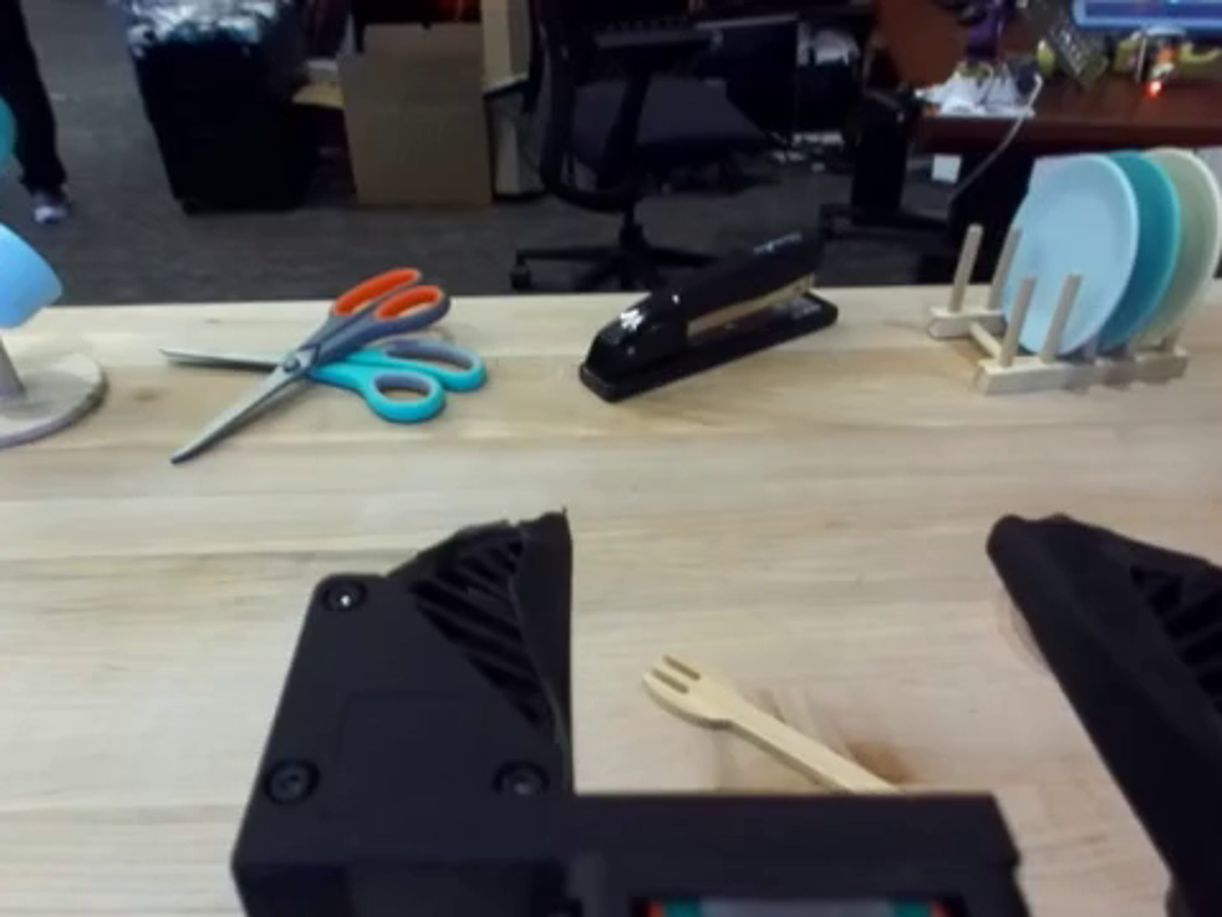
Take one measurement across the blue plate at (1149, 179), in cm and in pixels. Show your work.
True size ≈ 9.3 cm
Opposite edges: (1138, 329), (1147, 158)
Apparent size = sqrt((1147 - 1138)^2 + (329 - 158)^2) = 171 px
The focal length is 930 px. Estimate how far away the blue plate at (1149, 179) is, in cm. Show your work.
Depth = focal length * true size / apparent size = 930 * 9.3 / 171 = 50.6 cm
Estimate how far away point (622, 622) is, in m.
0.403
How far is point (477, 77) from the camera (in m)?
2.829
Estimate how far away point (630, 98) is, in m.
1.928
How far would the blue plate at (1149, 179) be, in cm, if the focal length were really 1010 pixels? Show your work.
Depth = focal length * true size / apparent size = 1010 * 9.3 / 171 = 54.9 cm
